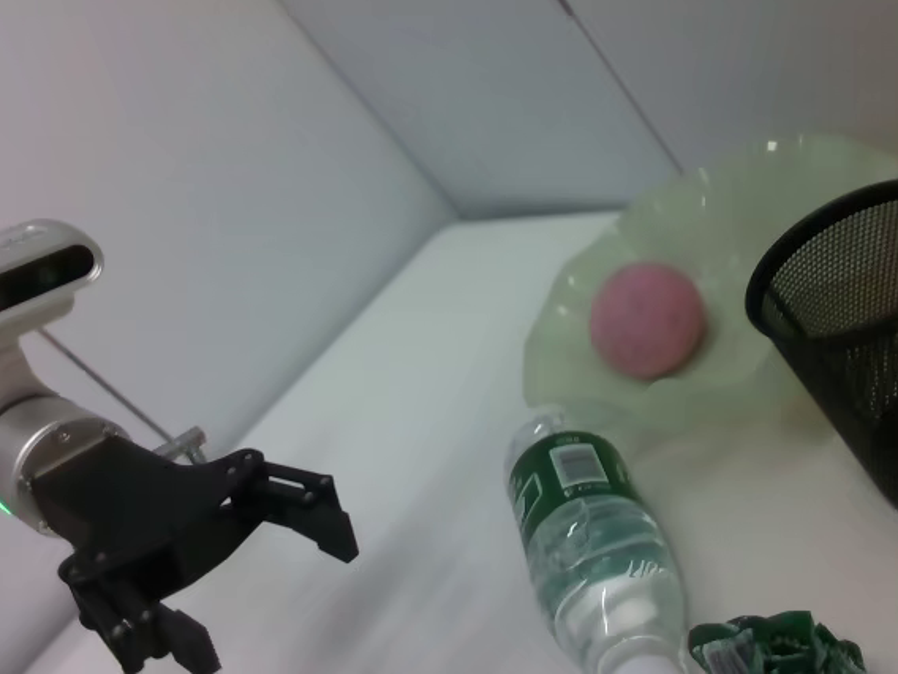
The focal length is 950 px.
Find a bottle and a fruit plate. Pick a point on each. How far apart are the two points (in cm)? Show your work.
Bottle: at (604, 578), depth ≈ 38.0 cm
Fruit plate: at (705, 223), depth ≈ 58.7 cm
Gap across the image ≈ 17.7 cm
Depth gap = 58.7 - 38.0 = 20.7 cm
Total distance = √(gap across the image² + depth gap²) = √(17.7² + 20.7²) = 27.2 cm
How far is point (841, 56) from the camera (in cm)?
48.5
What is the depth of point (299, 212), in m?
0.930
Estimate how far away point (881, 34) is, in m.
0.460
